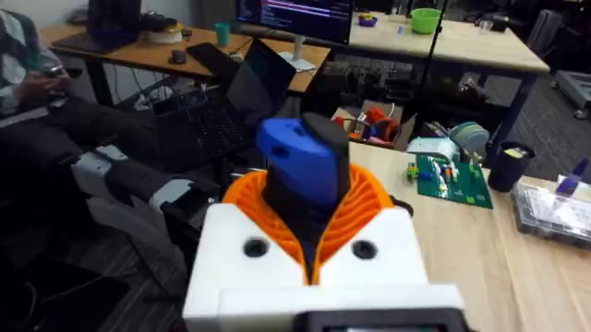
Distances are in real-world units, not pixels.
> Say how far the spot at pixel [511, 229] is from the spot at pixel [494, 114].
Estimated: 1.96 m.
> Depth of the spot at pixel [494, 114] from the viewer?
2.40 m.
> In terms of distance from the camera, does the spot at pixel [511, 229] exceed the spot at pixel [97, 243]? Yes or no?
no
> What's the distance to the spot at pixel [114, 257] from the camera position?
About 1.62 m from the camera.
> Check: the spot at pixel [60, 49] nearer than 1.1 m to camera? Yes or no?
no
> depth from camera for the spot at pixel [196, 55]
Roughly 1.58 m from the viewpoint.
